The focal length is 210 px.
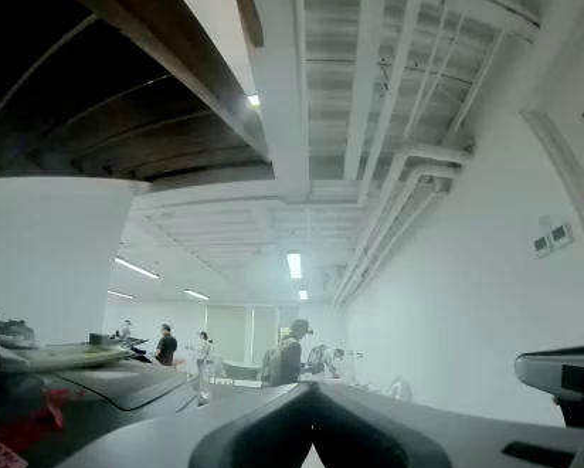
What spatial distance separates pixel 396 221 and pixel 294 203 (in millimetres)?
1223

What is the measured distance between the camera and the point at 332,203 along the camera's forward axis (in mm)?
1931

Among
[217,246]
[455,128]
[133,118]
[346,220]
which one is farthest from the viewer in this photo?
[217,246]

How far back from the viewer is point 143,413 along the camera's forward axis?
24.0 cm

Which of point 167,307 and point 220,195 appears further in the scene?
point 167,307

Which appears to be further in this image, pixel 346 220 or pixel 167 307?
pixel 167 307

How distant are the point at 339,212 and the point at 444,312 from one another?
1.650 meters

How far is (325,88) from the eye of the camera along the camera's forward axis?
1348 millimetres

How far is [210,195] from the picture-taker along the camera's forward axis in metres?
2.002

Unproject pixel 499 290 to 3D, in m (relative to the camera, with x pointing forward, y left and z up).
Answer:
(0.922, -1.240, -0.276)

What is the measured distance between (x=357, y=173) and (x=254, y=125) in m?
0.990

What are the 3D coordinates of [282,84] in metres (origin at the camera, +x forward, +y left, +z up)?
(1.127, 0.061, 0.842)

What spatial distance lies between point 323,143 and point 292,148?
0.391 metres

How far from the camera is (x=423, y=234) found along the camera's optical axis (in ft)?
6.482

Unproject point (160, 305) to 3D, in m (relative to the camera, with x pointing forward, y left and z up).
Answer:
(4.844, 3.388, -1.697)

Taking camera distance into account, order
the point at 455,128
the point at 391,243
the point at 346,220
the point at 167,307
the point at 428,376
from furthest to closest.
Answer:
1. the point at 167,307
2. the point at 346,220
3. the point at 391,243
4. the point at 428,376
5. the point at 455,128

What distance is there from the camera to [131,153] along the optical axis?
45.10 inches

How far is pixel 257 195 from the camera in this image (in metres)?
2.008

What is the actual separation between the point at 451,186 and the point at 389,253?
5.353 feet

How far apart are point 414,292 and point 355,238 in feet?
4.107

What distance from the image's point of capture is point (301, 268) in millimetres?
3546

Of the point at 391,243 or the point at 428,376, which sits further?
the point at 391,243

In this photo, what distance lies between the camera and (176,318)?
185.82 inches
